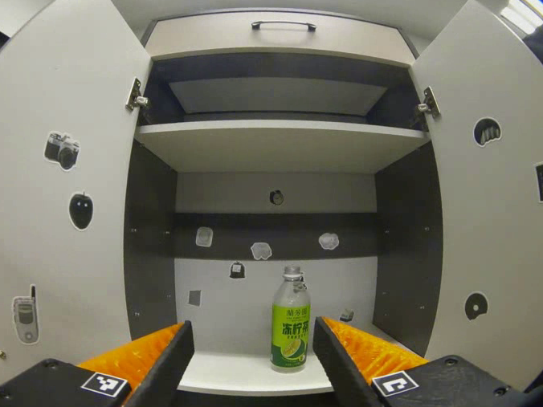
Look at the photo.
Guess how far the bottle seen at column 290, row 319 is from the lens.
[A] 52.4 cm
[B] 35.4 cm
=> B
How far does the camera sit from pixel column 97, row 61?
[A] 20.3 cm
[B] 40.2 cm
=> A
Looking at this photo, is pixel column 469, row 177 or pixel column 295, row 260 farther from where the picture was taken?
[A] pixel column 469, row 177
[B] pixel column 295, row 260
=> B
